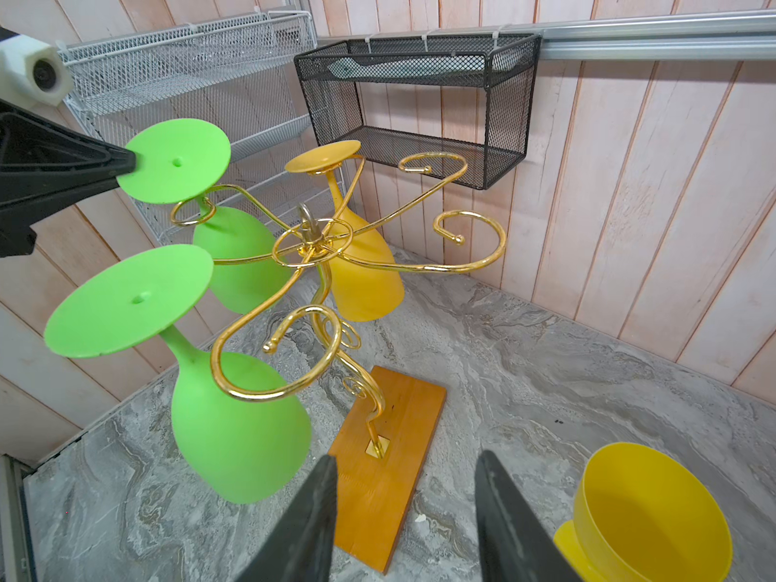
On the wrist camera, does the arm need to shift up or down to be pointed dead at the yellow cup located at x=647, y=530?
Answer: down
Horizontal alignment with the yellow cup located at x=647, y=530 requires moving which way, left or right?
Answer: right
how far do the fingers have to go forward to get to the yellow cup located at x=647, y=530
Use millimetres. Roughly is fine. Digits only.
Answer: 94
